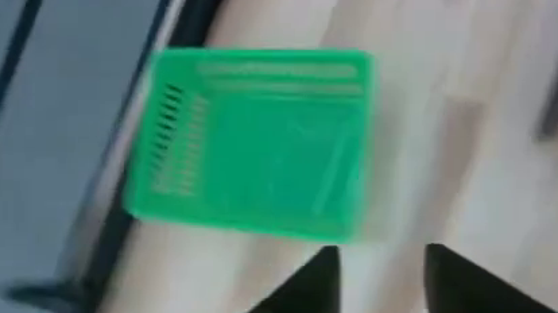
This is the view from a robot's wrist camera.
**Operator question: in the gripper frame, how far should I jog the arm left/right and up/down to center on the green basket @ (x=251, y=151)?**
Left 78 mm, down 30 mm.

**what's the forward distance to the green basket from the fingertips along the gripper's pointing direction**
221 mm.

